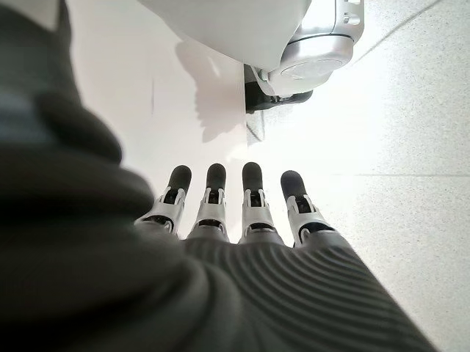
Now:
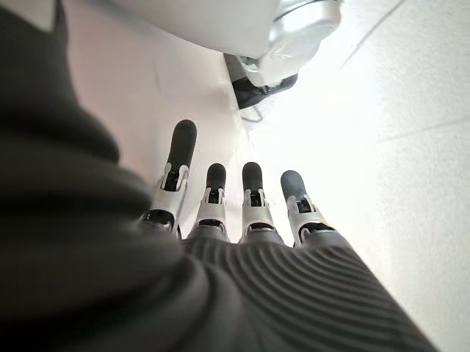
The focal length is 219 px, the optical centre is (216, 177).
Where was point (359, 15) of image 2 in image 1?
[385, 49]
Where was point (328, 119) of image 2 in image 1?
[327, 142]
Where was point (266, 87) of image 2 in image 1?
[277, 97]
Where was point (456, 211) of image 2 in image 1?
[418, 257]
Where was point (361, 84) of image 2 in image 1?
[367, 118]
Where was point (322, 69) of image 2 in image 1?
[335, 93]
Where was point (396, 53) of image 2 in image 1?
[410, 96]
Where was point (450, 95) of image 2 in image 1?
[448, 150]
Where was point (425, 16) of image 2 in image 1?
[449, 67]
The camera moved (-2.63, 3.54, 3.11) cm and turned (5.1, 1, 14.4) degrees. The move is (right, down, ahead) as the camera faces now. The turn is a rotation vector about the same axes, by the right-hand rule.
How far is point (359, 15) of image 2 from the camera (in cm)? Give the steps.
In image 1: (385, 49)
Lens distortion: small
Corrected for the turn = (385, 49) rotated by (-5.1, -1, -14.4) degrees = (338, 41)
Disparity in y = 41 - 15 = 26 px
Pixels from centre = 41 - 177 = -136 px
Depth = (focal length · move down - pixels from centre · move ahead) / disparity = (219 · 3.54 - (-136) · 3.11) / 26 = (775.26 - (-422.96)) / 26 = 1198.22 / 26 = 46.1 cm
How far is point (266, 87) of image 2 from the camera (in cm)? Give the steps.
In image 1: (277, 97)
Lens distortion: small
Corrected for the turn = (277, 97) rotated by (-5.1, -1, -14.4) degrees = (253, 107)
Disparity in y = 107 - 87 = 20 px
Pixels from centre = 107 - 177 = -70 px
Depth = (focal length · move down - pixels from centre · move ahead) / disparity = (219 · 3.54 - (-70) · 3.11) / 20 = (775.26 - (-217.7)) / 20 = 992.96 / 20 = 49.6 cm
